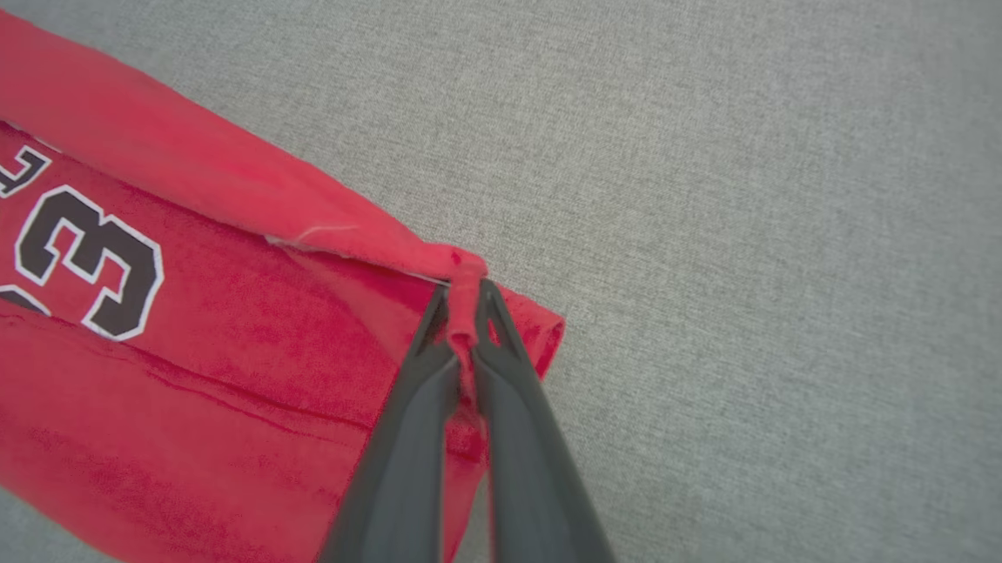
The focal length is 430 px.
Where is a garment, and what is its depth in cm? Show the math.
Location: (162, 294)
Edge pixels: (8, 487), (211, 114)
Size in pixels = sqrt((211 - 8)^2 + (487 - 114)^2) = 425 px
Actual size: about 16.7 cm
Depth = focal length * actual size / size in pixels = 430 * 16.7 / 425 = 16.9 cm
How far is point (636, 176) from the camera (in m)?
0.171
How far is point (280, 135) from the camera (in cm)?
18.8
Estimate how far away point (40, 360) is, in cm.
16.5
